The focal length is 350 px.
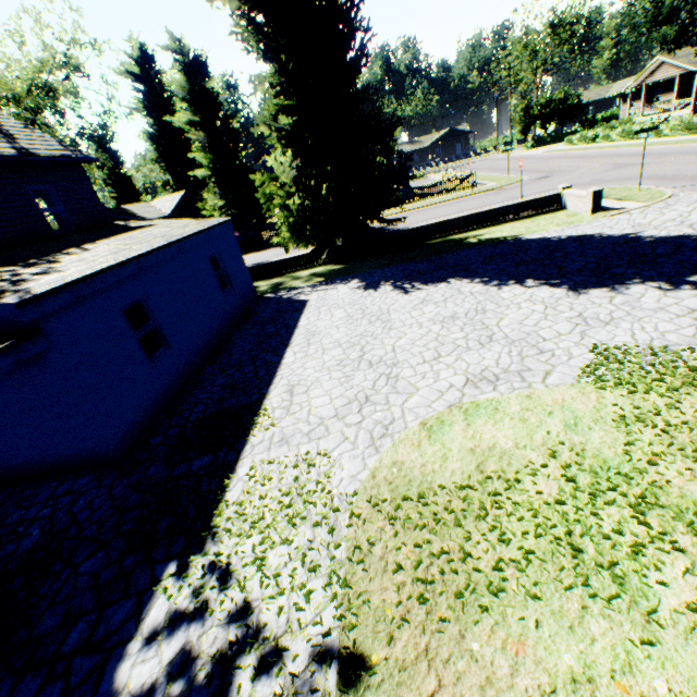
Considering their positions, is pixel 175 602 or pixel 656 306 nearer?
pixel 175 602

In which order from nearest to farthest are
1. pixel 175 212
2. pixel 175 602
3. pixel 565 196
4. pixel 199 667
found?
pixel 199 667, pixel 175 602, pixel 565 196, pixel 175 212

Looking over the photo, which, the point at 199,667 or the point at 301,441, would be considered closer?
the point at 199,667

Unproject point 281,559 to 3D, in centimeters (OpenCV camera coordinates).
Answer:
(-85, 266, 440)

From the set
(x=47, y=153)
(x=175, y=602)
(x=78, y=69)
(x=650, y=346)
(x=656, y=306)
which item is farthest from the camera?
(x=78, y=69)

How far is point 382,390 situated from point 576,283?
634 cm

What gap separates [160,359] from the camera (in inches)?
351

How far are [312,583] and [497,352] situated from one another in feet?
18.1

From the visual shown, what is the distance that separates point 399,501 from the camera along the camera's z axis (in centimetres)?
473

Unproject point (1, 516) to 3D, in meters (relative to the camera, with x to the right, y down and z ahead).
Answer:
(-6.45, 3.13, 6.48)

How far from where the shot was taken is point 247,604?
4.01 m

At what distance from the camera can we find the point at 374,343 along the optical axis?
9039 millimetres

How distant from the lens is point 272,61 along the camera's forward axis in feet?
43.0

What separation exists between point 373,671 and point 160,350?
28.4 feet

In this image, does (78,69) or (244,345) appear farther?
(78,69)

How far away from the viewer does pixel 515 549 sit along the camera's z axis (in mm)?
3844

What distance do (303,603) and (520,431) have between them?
3761mm

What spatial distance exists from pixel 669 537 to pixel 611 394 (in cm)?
242

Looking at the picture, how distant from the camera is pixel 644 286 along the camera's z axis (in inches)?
325

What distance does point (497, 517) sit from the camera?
163 inches

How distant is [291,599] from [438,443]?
2897mm

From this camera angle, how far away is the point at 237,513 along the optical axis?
521 centimetres

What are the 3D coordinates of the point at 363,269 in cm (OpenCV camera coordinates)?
(66, -357, 1574)
